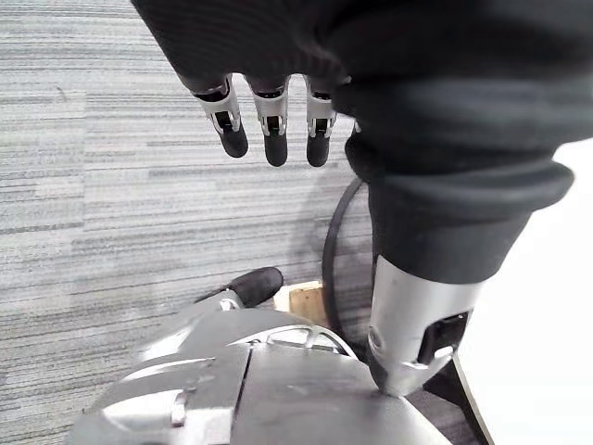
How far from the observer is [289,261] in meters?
0.630

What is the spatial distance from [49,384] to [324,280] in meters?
0.555

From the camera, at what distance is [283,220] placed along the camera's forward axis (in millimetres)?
647

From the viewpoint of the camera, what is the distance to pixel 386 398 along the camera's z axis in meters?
0.124

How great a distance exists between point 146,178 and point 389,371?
653 mm

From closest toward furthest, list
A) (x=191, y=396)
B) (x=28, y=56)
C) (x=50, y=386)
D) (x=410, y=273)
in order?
1. (x=410, y=273)
2. (x=191, y=396)
3. (x=50, y=386)
4. (x=28, y=56)

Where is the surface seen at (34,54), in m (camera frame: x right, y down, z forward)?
(-0.605, -0.396, 0.615)

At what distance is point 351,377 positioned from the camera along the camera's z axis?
151 mm

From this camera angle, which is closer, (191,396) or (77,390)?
(191,396)

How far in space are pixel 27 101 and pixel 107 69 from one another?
176 millimetres

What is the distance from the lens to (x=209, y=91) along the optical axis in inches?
5.02

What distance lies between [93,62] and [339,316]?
2.640ft

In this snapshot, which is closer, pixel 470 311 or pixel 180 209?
pixel 470 311

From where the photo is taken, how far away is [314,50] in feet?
0.225

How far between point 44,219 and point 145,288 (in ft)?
0.797

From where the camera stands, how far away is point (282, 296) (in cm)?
61.3

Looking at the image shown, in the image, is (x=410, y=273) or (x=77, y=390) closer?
(x=410, y=273)

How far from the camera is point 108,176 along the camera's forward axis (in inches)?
23.39

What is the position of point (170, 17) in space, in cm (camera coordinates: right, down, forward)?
(-3.3, -5.3, 6.9)

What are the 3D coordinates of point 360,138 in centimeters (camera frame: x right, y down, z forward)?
(1.3, -2.1, 6.4)

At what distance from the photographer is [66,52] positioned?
628 millimetres

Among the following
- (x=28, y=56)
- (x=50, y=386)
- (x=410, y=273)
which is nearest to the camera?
(x=410, y=273)

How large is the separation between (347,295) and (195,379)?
509mm
